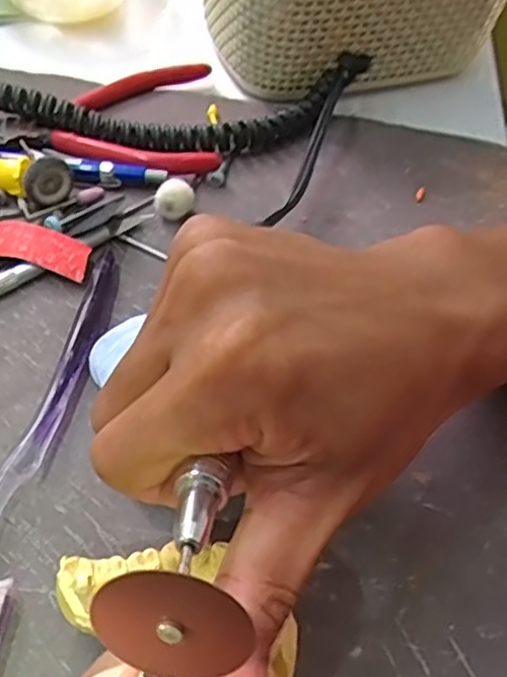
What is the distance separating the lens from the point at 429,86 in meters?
0.437

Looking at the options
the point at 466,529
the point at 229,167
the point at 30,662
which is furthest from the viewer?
the point at 229,167

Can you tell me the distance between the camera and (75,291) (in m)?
0.300

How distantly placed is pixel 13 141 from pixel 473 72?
275mm

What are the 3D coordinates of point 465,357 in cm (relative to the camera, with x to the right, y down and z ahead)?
(5.8, 0.6, 20.6)

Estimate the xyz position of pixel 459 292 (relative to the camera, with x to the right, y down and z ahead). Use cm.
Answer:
(5.9, -1.2, 21.7)

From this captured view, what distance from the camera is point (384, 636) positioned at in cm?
22.3

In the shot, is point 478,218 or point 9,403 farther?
point 478,218

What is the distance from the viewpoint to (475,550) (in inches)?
9.80

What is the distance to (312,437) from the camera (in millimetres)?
165

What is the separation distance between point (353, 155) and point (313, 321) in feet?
0.784

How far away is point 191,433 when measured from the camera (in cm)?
15.8

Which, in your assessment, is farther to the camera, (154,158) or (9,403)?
(154,158)

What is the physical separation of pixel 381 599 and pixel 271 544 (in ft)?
0.282

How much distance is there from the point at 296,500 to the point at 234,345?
0.045 m

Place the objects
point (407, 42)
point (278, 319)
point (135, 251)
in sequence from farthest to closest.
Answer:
point (407, 42), point (135, 251), point (278, 319)

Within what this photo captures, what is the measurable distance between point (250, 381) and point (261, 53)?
283 mm

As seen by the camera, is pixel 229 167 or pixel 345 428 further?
pixel 229 167

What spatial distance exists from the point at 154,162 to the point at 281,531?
23.5cm

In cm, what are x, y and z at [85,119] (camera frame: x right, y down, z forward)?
(-8.7, -11.1, 35.6)

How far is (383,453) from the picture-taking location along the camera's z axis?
0.601ft

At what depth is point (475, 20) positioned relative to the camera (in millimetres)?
419

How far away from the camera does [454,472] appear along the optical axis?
0.267 m
